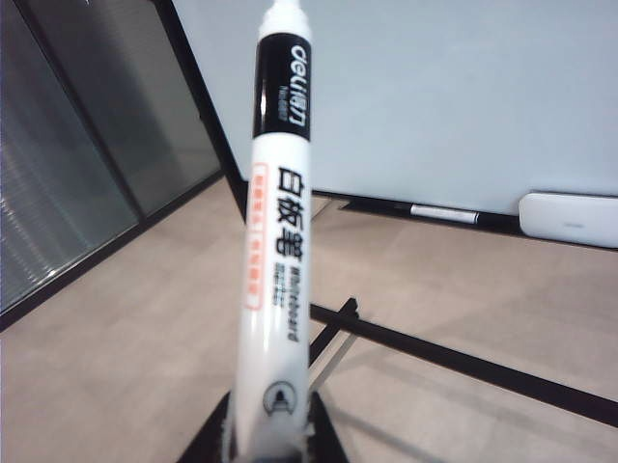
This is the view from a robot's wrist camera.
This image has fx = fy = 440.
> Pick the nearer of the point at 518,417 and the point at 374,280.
the point at 518,417
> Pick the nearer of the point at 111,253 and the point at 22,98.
the point at 22,98
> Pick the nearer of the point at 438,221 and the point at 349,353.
the point at 438,221
